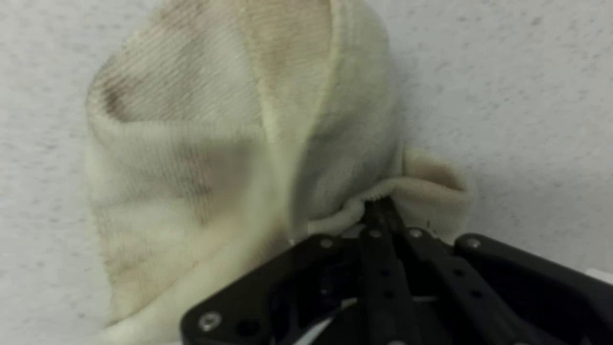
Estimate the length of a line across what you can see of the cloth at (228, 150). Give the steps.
Real size ≈ 14.1 cm
Edges: (91, 201), (395, 89)
Size in pixels = √((395 − 91)² + (201 − 89)²) = 324 px
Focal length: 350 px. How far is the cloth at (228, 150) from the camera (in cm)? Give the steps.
Distance from the camera = focal length × real size ÷ size in pixels = 350 × 14.1 ÷ 324 = 15.2 cm
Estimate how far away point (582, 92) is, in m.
0.178
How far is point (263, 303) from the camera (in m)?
0.092
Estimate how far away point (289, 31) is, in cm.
13.6
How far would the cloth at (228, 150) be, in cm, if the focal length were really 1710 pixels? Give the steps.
Distance from the camera = focal length × real size ÷ size in pixels = 1710 × 14.1 ÷ 324 = 74.4 cm
